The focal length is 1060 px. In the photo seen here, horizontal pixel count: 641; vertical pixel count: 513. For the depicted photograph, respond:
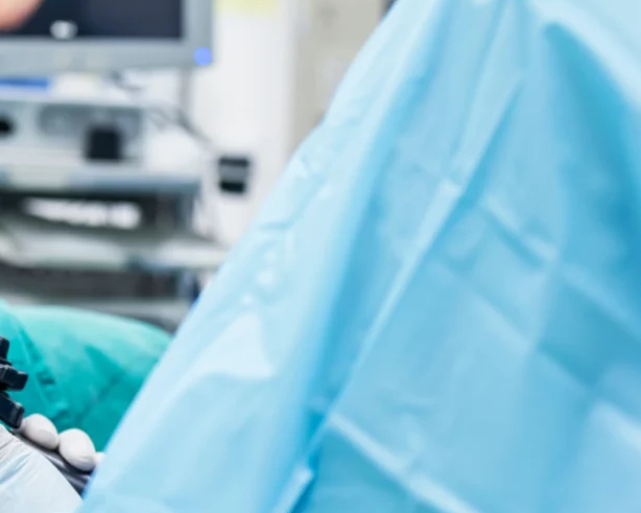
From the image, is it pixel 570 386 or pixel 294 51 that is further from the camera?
pixel 294 51

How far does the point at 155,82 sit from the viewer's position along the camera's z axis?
2816mm

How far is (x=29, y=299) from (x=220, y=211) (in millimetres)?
1476

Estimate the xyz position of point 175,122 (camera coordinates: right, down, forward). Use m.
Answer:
(-0.26, -0.24, 1.89)

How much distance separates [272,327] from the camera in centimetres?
43

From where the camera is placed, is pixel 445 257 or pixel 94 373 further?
pixel 94 373

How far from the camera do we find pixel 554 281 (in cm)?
38

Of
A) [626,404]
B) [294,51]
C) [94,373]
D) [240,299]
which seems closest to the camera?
[626,404]

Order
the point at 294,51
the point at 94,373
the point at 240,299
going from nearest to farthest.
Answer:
1. the point at 240,299
2. the point at 94,373
3. the point at 294,51

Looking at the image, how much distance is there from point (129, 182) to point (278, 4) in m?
1.49

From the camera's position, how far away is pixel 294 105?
8.30 ft

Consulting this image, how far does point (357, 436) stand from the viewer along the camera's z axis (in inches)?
15.8

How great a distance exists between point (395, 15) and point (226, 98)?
248cm

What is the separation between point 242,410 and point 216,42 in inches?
100

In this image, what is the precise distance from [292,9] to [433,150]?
241 cm

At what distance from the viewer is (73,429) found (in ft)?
2.38

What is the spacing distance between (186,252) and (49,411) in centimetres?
74

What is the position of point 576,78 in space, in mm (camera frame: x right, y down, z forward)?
(92, -64, 386)

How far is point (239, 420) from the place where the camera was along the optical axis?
414 mm

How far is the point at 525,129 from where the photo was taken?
1.28 ft

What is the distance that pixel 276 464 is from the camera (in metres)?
0.41

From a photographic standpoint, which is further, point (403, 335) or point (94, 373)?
point (94, 373)

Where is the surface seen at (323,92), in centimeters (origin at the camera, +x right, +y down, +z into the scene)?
(1, -39, 253)
